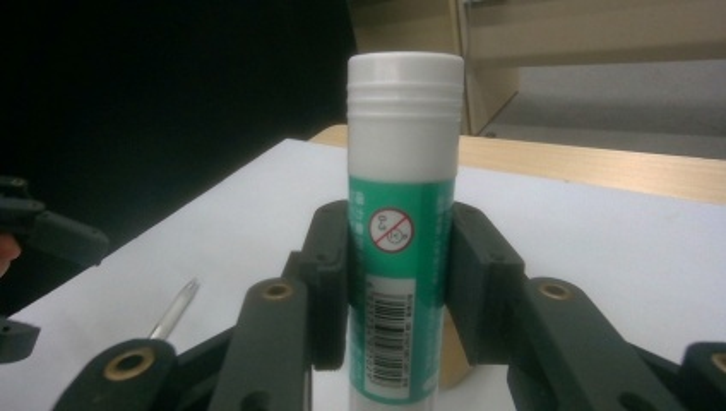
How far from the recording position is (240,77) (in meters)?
0.94

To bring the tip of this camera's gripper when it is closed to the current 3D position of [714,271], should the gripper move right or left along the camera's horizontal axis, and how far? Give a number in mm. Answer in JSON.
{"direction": "right", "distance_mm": 204}

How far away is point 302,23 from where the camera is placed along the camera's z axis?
1050 millimetres

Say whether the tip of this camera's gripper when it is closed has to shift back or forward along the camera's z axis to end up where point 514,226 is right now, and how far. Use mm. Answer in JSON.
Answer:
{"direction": "forward", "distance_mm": 182}

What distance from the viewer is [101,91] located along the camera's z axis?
715 millimetres

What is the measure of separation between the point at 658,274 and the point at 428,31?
1460 mm

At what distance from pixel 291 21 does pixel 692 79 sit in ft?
5.79

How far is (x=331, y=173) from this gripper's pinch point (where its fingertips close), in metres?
0.34

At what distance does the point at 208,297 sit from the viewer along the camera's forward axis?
12.55 inches

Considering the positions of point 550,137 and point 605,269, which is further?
point 550,137

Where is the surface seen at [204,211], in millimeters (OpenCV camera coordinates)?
(-187, 6, 444)

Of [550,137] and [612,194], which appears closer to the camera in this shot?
[612,194]

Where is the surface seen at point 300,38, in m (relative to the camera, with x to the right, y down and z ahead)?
(-0.173, -0.480, 1.056)

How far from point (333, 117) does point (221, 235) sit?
87.5 centimetres

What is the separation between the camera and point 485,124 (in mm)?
1734

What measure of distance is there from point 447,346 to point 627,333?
0.353 feet

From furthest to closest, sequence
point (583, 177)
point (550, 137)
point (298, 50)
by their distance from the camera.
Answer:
point (550, 137), point (298, 50), point (583, 177)

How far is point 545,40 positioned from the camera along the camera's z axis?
1.31 m

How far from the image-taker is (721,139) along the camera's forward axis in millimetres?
1266

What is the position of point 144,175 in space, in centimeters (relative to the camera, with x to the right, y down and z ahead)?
(-47.1, -6.8, 80.4)

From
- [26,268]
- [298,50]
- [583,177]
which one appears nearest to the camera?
[583,177]

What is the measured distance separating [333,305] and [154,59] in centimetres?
88.8

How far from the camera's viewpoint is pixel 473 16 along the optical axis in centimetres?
135.4

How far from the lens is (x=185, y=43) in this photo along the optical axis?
818 millimetres

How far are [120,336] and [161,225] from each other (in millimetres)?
165

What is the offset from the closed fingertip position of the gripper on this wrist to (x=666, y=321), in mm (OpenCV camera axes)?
(162, 56, 94)

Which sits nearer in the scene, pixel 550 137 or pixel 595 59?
pixel 595 59
